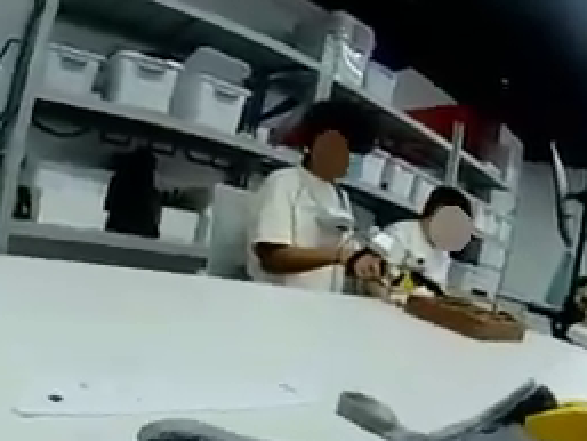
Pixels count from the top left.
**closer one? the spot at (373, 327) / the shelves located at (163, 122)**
The spot at (373, 327), I think.

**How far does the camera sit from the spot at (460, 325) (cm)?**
It's about 115.2 cm away.

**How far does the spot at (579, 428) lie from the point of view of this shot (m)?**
That's 0.213 m.

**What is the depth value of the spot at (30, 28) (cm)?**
Depth: 216.6 cm.

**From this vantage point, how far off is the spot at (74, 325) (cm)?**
Somewhere near 47.3 cm.

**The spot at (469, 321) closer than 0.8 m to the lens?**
no

